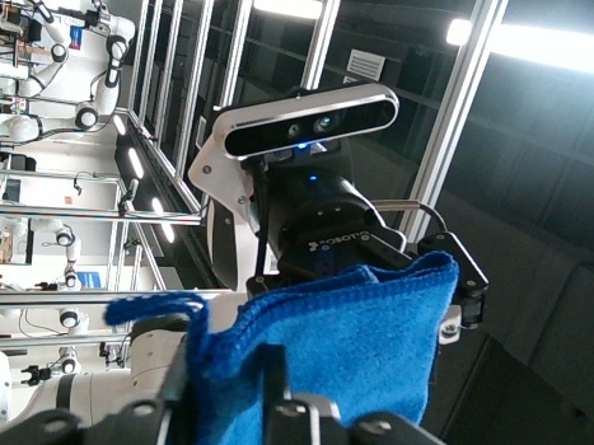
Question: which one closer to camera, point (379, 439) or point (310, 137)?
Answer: Point (379, 439)

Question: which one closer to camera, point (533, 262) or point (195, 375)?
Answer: Point (195, 375)

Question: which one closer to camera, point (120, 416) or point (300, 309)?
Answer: Point (120, 416)

